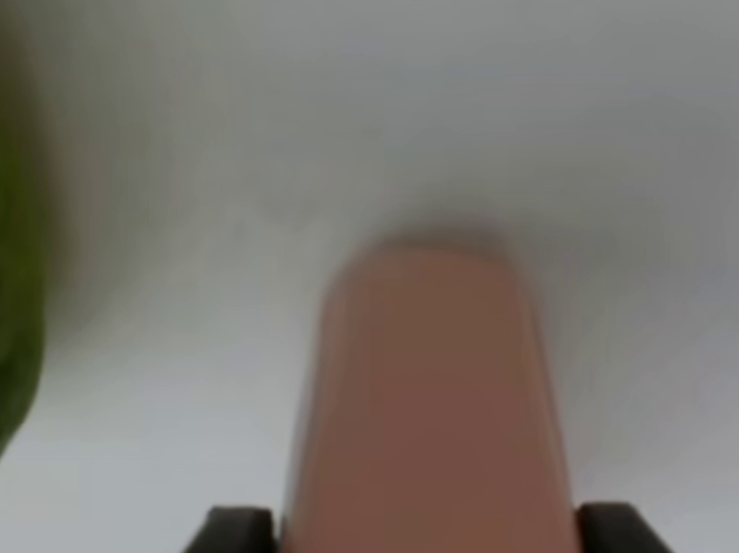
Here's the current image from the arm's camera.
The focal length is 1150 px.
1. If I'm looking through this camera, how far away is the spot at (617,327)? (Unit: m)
It's 0.164 m away.
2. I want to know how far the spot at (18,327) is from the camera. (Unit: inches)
Maybe 5.9 in.
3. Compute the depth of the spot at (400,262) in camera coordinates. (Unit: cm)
Around 15.6 cm.
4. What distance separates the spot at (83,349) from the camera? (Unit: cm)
I'd estimate 17.3 cm.
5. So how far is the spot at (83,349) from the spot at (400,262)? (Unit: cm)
~5.2 cm
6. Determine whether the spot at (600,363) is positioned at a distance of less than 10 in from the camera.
Yes.
